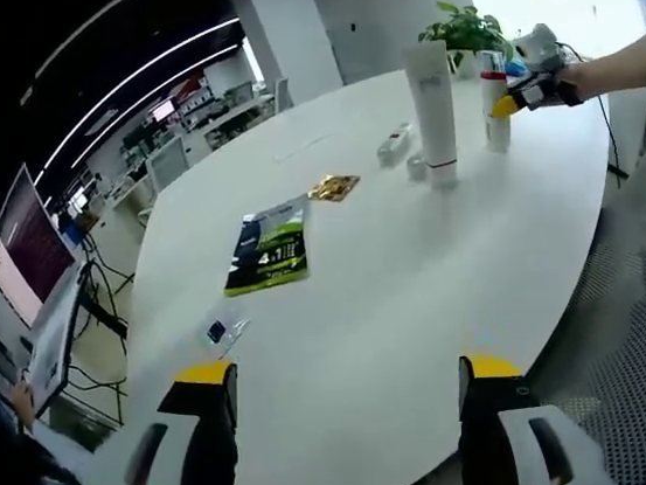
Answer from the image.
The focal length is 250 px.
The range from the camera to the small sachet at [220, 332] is 0.26 m.
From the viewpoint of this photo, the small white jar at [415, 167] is 0.32 m away.
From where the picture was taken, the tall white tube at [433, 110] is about 0.23 m away.
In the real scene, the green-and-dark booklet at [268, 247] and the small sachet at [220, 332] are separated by 0.13 m, point to point.
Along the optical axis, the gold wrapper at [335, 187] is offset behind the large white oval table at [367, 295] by 0.15 m.
